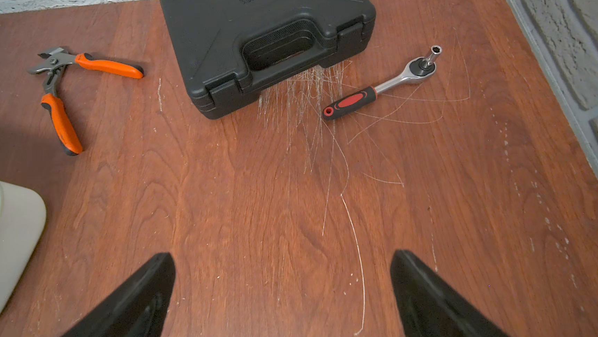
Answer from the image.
How far is the storage box at x=270, y=14 from me, looking through this camera in metres? Leave out the unit.
0.282
Across and up/down, how far is the storage box at x=270, y=14 from where the TCP is pointing in metres?
0.023 to the left / 0.081 up
